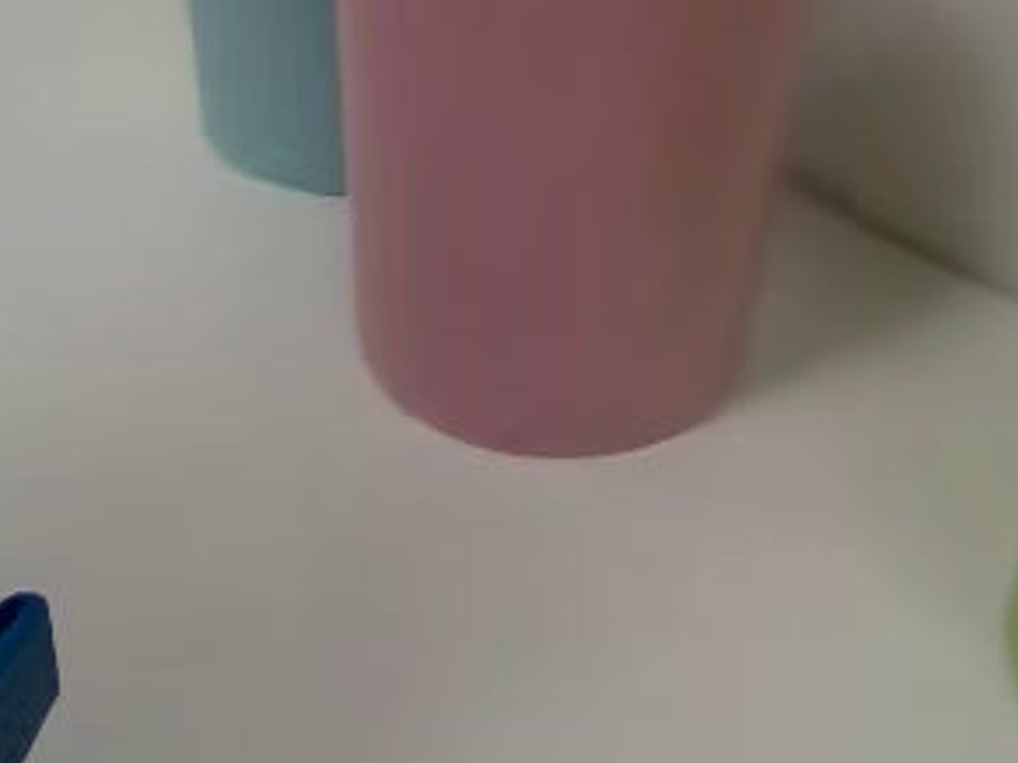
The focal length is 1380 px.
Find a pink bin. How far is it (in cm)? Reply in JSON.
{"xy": [578, 82], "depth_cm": 38.6}
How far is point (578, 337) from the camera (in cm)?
44.0
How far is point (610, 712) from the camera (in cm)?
38.6
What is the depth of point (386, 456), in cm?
46.5
